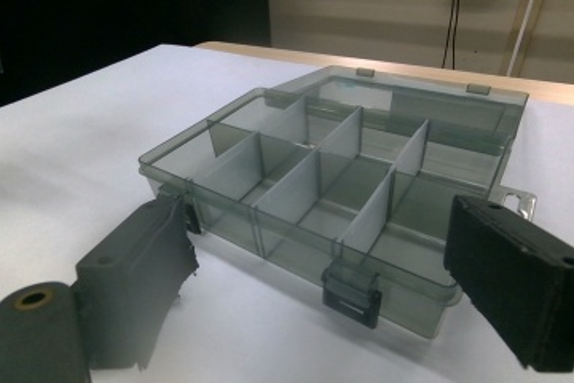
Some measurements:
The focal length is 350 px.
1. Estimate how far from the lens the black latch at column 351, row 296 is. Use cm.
15.1 centimetres
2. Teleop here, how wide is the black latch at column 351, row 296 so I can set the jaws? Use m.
0.028 metres
